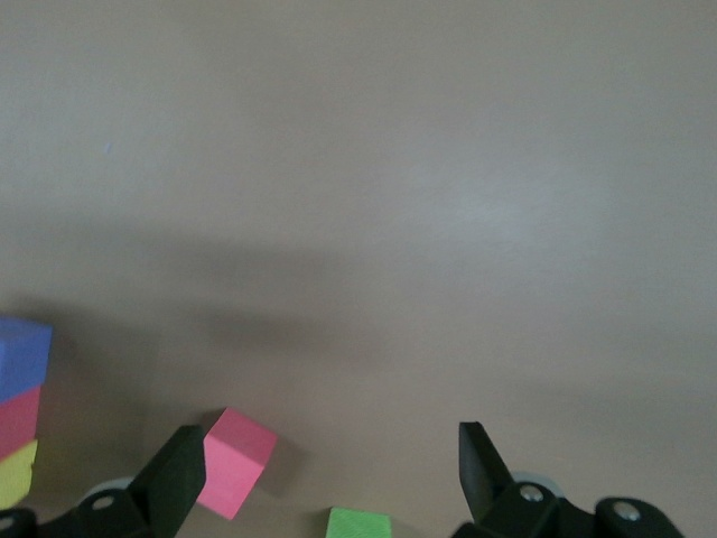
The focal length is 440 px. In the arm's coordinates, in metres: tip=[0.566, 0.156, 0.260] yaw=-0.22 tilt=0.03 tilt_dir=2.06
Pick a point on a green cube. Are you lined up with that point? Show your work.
Green cube: at (344, 516)
Spot straight below the gripper: (353, 307)
Error right in the picture: about -0.011 m
Error up in the picture: about -0.212 m
Picture right, in the arm's axes = (cos(yaw), sin(yaw)) = (cos(-0.22), sin(-0.22)) = (0.976, -0.218)
Picture up, in the arm's axes = (-sin(yaw), cos(yaw)) = (0.218, 0.976)
Move = error right * picture right + error up * picture up = -0.011 * (0.976, -0.218) + (-0.212) * (0.218, 0.976) = (-0.057, -0.205) m
Target = tip + move = (0.566, 0.156) + (-0.057, -0.205) = (0.509, -0.049) m
Distance to move = sqrt((-0.057)^2 + (-0.205)^2) = 0.213 m
Lined up (within 0.02 m)? 0.213 >= 0.02, so no
